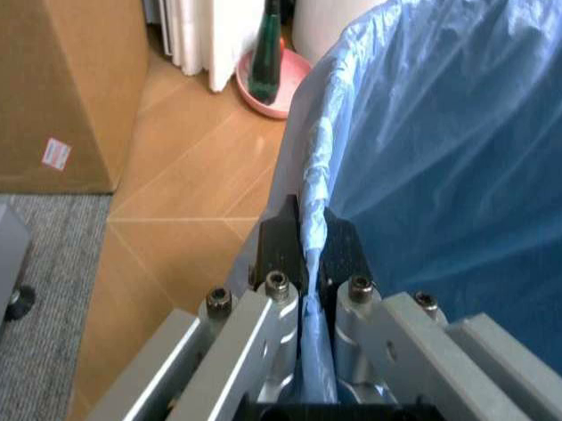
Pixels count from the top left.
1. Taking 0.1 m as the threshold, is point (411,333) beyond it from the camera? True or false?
False.
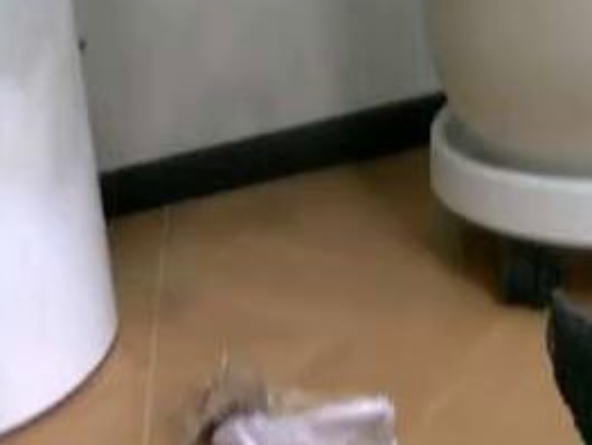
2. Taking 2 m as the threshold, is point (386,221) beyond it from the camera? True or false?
False.
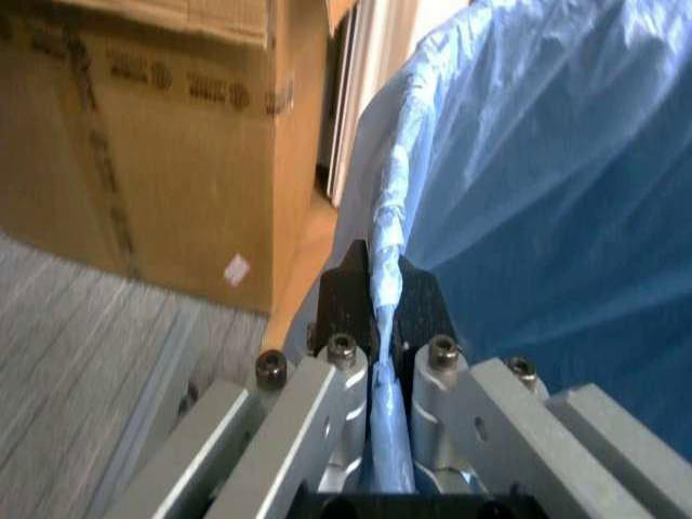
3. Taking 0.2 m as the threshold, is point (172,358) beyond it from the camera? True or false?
True.
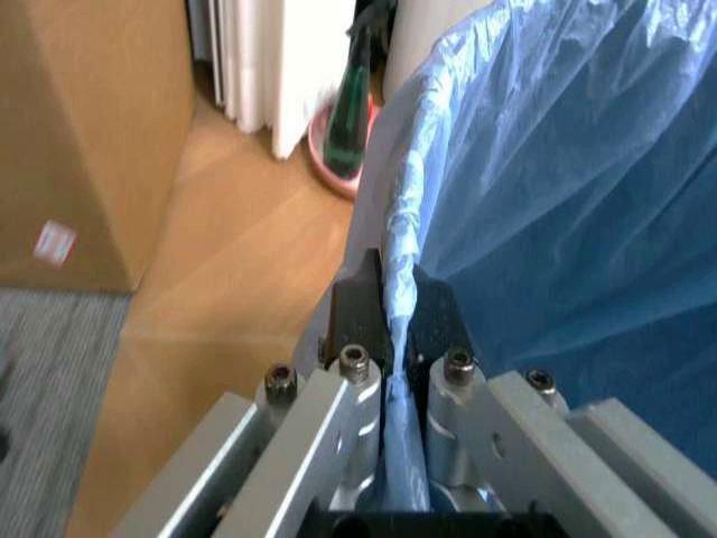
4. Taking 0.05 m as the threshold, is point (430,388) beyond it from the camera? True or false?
True.
